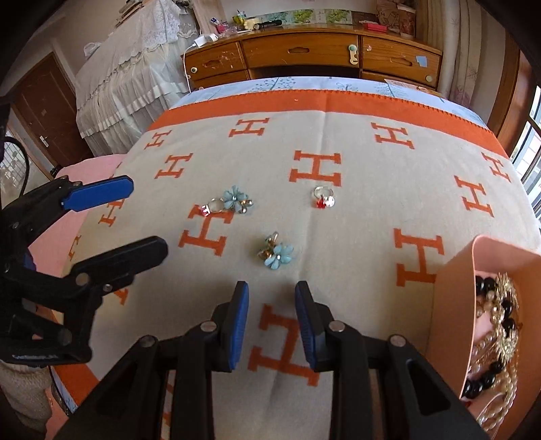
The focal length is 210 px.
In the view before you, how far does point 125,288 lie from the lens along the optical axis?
0.16 metres

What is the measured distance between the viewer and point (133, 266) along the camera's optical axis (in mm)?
85

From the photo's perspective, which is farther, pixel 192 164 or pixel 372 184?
pixel 192 164

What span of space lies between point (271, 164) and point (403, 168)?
12.9 cm

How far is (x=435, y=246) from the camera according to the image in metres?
0.12

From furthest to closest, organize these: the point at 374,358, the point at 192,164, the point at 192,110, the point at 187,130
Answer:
the point at 192,110
the point at 187,130
the point at 192,164
the point at 374,358

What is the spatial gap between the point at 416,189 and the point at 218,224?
0.581ft

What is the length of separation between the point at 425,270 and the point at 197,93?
510mm

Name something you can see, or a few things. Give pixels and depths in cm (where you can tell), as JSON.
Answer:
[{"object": "blanket", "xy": [355, 216], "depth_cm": 14.8}, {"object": "pink box", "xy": [449, 304]}]

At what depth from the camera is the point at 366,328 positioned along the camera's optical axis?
10.8cm

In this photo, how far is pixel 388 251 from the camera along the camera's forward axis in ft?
0.42

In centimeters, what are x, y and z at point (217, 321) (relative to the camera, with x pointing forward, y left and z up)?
(8.6, 2.5, -4.0)

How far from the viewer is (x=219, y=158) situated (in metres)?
0.21

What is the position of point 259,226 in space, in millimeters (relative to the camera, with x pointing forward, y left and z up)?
(160, 9, 5)

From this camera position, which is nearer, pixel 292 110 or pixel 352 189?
pixel 352 189

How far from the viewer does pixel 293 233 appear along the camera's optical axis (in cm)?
15.1

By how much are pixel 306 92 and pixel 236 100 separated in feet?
0.38

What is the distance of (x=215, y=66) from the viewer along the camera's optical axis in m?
0.72
